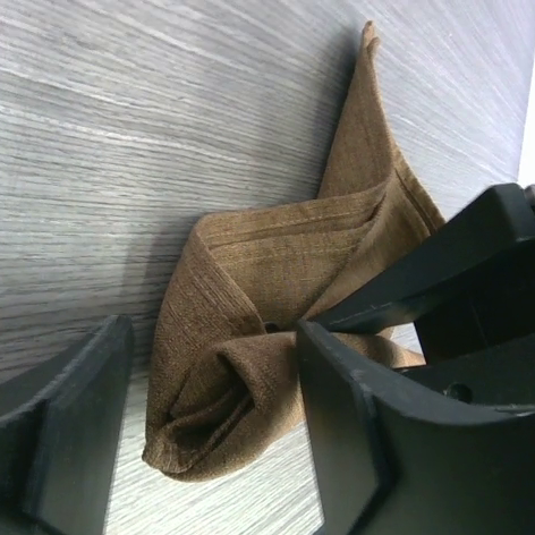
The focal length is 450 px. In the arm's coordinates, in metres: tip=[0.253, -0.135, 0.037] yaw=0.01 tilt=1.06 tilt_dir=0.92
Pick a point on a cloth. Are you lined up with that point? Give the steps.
Cloth: at (279, 265)
Spot straight below the gripper: (212, 328)
Error right in the image ≈ 0.053 m
Error up in the image ≈ 0.016 m
Image right, in the arm's axes = (cos(yaw), sin(yaw)) = (cos(0.01), sin(0.01)) = (1.000, 0.010)
Image up, in the arm's axes = (-sin(yaw), cos(yaw)) = (-0.010, 1.000)
Move = error right × image right + error up × image up = 0.053 × (1.000, 0.010) + 0.016 × (-0.010, 1.000) = (0.053, 0.017) m
New position = tip + move = (0.253, -0.135) + (0.053, 0.017) = (0.306, -0.118) m
Length of the move = √(0.053² + 0.017²) = 0.056 m
Lined up (within 0.02 m)? 0.056 ≥ 0.02, so no
